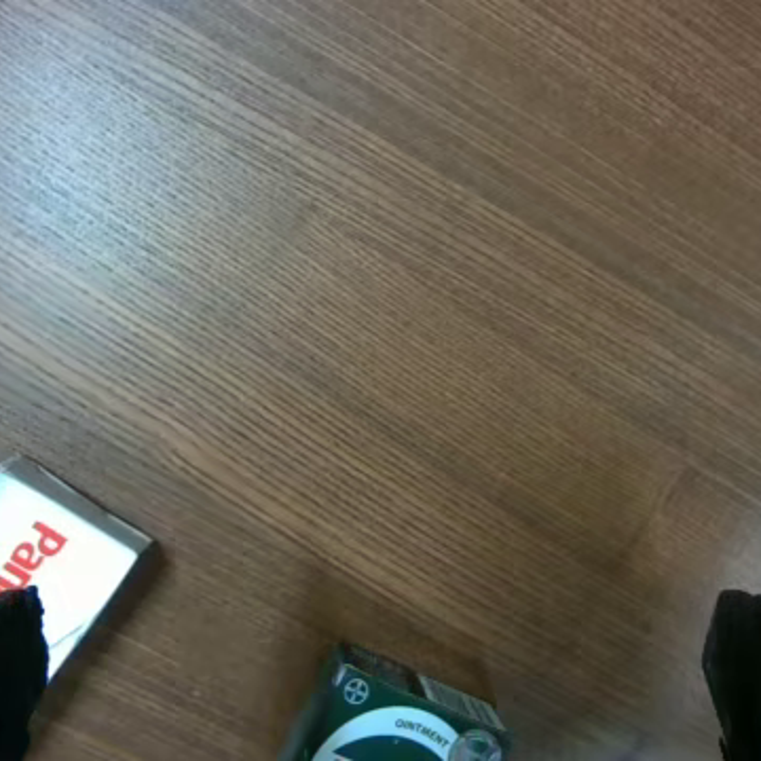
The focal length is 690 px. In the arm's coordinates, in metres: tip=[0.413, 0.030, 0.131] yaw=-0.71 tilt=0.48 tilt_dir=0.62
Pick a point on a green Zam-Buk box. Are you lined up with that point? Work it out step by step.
Green Zam-Buk box: at (385, 715)
Where the gripper would land: (326, 481)
Offset right in the picture ≈ 0.017 m
Offset up in the picture ≈ -0.069 m
Picture right, in the arm's axes = (cos(yaw), sin(yaw)) = (cos(-0.71), sin(-0.71)) = (0.758, -0.652)
Picture up, in the arm's axes = (-sin(yaw), cos(yaw)) = (0.652, 0.758)
Move = offset right × picture right + offset up × picture up = 0.017 × (0.758, -0.652) + (-0.069) × (0.652, 0.758) = (-0.032, -0.063) m
Goal = tip + move = (0.413, 0.030) + (-0.032, -0.063) = (0.381, -0.033) m
Distance to move = √((-0.032)² + (-0.063)²) = 0.071 m
Lined up (within 0.02 m)? 0.071 ≥ 0.02, so no
